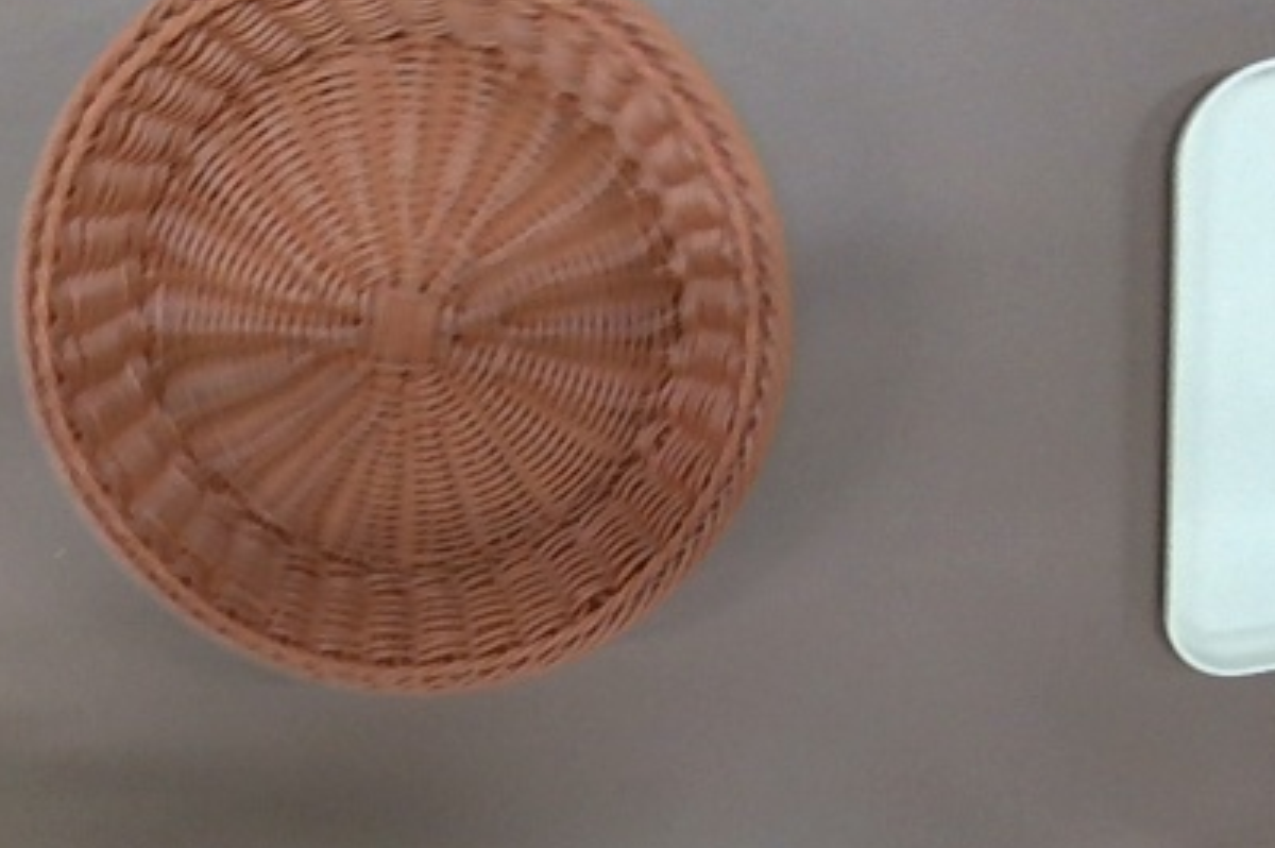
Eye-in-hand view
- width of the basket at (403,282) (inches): 11.3
